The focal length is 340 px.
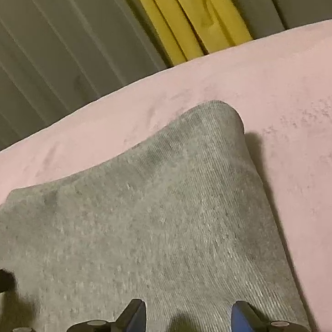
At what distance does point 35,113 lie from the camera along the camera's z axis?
1.60 meters

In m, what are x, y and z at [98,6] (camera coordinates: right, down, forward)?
(-0.261, -0.618, 1.191)

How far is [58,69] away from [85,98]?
7.38 inches

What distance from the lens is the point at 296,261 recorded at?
0.525 feet

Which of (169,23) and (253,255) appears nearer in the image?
(253,255)

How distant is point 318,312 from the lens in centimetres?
13.5

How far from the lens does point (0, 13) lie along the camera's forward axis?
1.25 metres

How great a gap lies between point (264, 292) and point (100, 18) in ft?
4.24

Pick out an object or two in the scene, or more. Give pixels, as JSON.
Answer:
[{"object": "pants", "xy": [137, 216]}]

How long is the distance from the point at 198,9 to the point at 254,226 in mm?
935

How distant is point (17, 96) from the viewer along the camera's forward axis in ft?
5.10

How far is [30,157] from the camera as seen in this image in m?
0.60

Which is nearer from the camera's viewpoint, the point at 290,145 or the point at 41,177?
the point at 290,145

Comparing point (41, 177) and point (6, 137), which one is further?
point (6, 137)

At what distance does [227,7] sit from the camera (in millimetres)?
920

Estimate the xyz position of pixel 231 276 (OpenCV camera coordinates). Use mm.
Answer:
(31, 51, 152)

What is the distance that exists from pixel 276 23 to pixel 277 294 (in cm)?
105.7

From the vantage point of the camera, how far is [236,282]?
0.15 meters
